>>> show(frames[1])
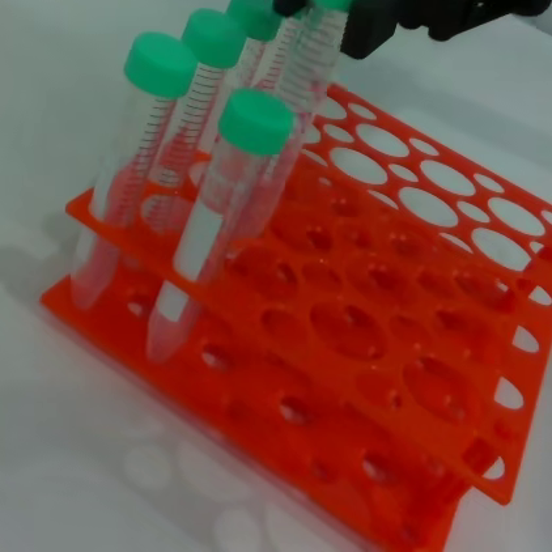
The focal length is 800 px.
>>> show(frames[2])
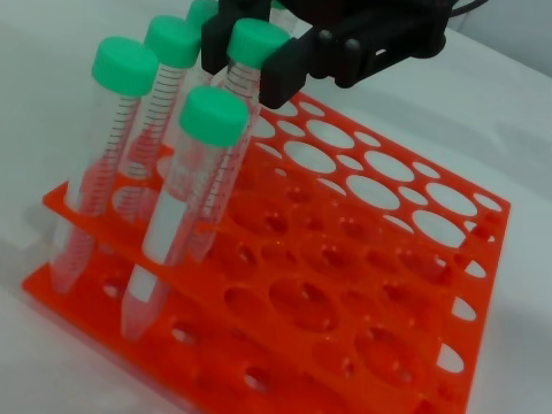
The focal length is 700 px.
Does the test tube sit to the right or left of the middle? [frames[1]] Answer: left
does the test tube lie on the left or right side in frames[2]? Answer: left
